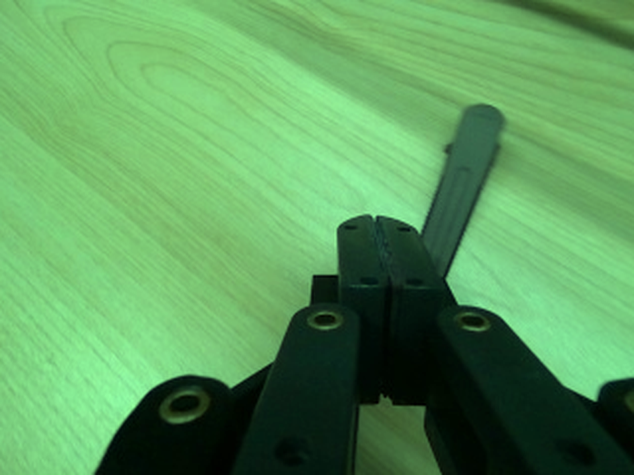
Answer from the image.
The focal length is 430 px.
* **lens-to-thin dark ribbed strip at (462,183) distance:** 119 mm
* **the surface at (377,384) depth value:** 79 mm
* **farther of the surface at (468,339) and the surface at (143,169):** the surface at (143,169)
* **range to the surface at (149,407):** 58 mm
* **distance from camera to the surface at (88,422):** 103 mm
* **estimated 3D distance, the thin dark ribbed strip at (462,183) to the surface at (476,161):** 9 mm
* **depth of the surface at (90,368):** 109 mm
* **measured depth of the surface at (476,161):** 122 mm
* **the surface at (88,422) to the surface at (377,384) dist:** 71 mm
